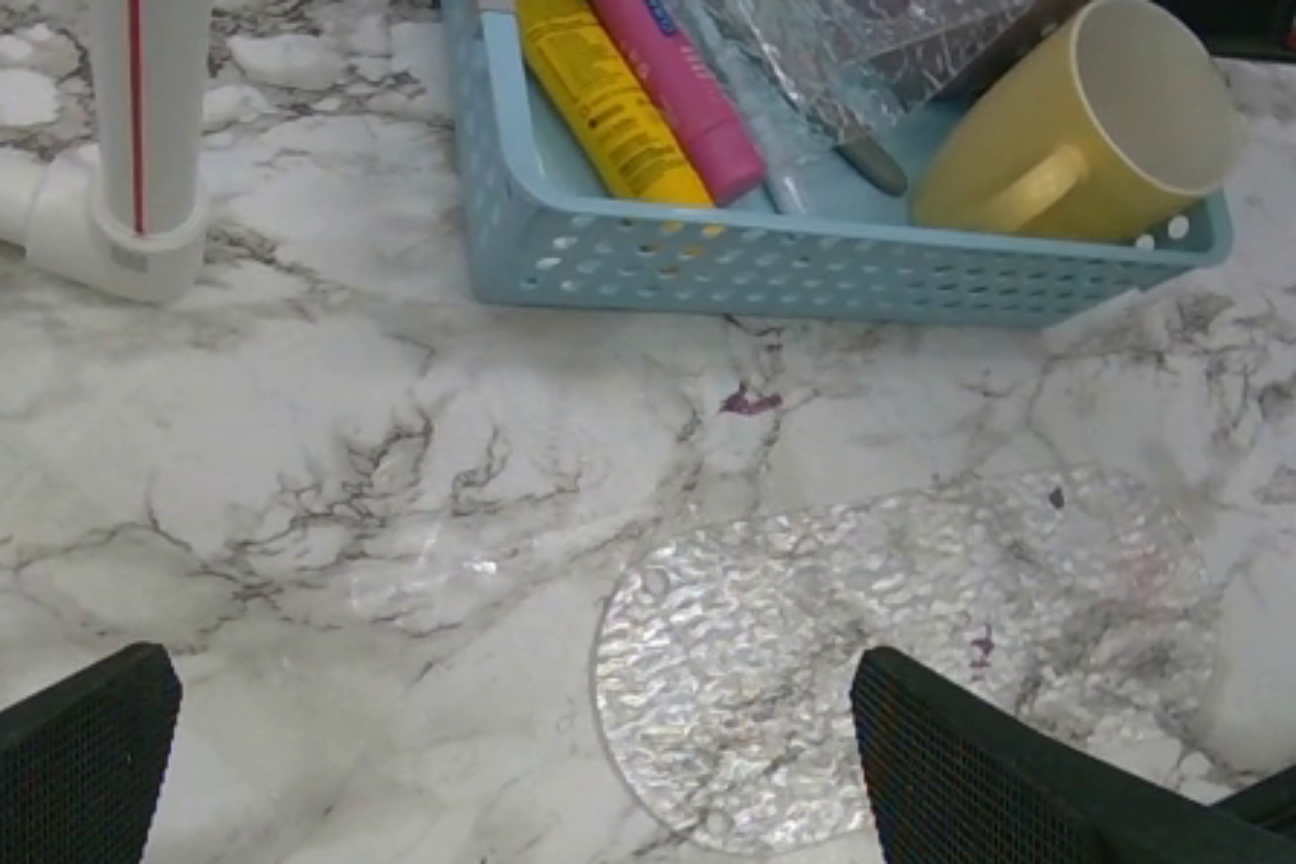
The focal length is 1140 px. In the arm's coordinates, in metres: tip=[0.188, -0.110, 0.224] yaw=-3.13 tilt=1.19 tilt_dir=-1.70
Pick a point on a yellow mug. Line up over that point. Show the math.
Yellow mug: at (1080, 146)
Going straight down, the gripper lands at: (298, 788)
Error right in the picture ≈ 0.239 m
Error up in the picture ≈ 0.216 m
Picture right, in the arm's axes = (cos(yaw), sin(yaw)) = (cos(-3.13), sin(-3.13)) = (-1.000, -0.012)
Picture up, in the arm's axes = (-sin(yaw), cos(yaw)) = (0.012, -1.000)
Move = error right × picture right + error up × picture up = 0.239 × (-1.000, -0.012) + 0.216 × (0.012, -1.000) = (-0.236, -0.219) m
Target = tip + move = (0.188, -0.110) + (-0.236, -0.219) = (-0.048, -0.329) m
Distance to move = √((-0.236)² + (-0.219)²) = 0.322 m
Lined up before moving (within 0.02 m)? 0.322 ≥ 0.02, so no
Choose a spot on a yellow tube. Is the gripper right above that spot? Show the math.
Yellow tube: at (575, 65)
Going straight down, the gripper lands at: (298, 788)
Error right in the picture ≈ 0.079 m
Error up in the picture ≈ 0.261 m
Picture right, in the arm's axes = (cos(yaw), sin(yaw)) = (cos(-3.13), sin(-3.13)) = (-1.000, -0.012)
Picture up, in the arm's axes = (-sin(yaw), cos(yaw)) = (0.012, -1.000)
Move = error right × picture right + error up × picture up = 0.079 × (-1.000, -0.012) + 0.261 × (0.012, -1.000) = (-0.076, -0.262) m
Target = tip + move = (0.188, -0.110) + (-0.076, -0.262) = (0.112, -0.372) m
Distance to move = √((-0.076)² + (-0.262)²) = 0.273 m
Lined up (within 0.02 m)? 0.273 ≥ 0.02, so no
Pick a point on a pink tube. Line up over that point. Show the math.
Pink tube: at (705, 123)
Going straight down, the gripper lands at: (298, 788)
Error right in the picture ≈ 0.129 m
Error up in the picture ≈ 0.245 m
Picture right, in the arm's axes = (cos(yaw), sin(yaw)) = (cos(-3.13), sin(-3.13)) = (-1.000, -0.012)
Picture up, in the arm's axes = (-sin(yaw), cos(yaw)) = (0.012, -1.000)
Move = error right × picture right + error up × picture up = 0.129 × (-1.000, -0.012) + 0.245 × (0.012, -1.000) = (-0.126, -0.247) m
Target = tip + move = (0.188, -0.110) + (-0.126, -0.247) = (0.062, -0.357) m
Distance to move = √((-0.126)² + (-0.247)²) = 0.277 m
Lined up before moving (within 0.02 m)? 0.277 ≥ 0.02, so no
